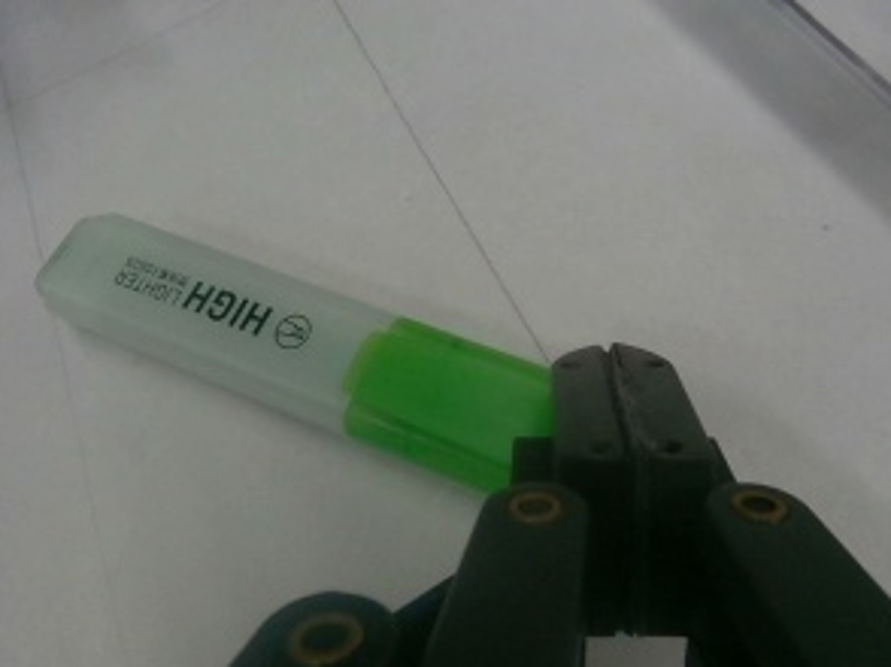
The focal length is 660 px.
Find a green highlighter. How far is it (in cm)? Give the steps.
Pixel: (371, 374)
Edge pixels: (275, 405), (317, 288)
Size in the image = √((317 - 275)² + (405 - 288)²) = 124 px
Physical size ≈ 2.3 cm
Distance from the camera = focal length · physical size / size in the image = 660 · 2.3 / 124 = 12.2 cm
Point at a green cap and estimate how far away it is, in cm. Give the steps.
Pixel: (453, 398)
Edge pixels: (424, 466), (471, 345)
Size in the image = √((471 - 424)² + (466 - 345)²) = 130 px
Physical size ≈ 2.2 cm
Distance from the camera = focal length · physical size / size in the image = 660 · 2.2 / 130 = 11.2 cm
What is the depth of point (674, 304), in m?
0.127
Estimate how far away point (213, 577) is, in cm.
11.9
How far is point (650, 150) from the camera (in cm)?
14.2
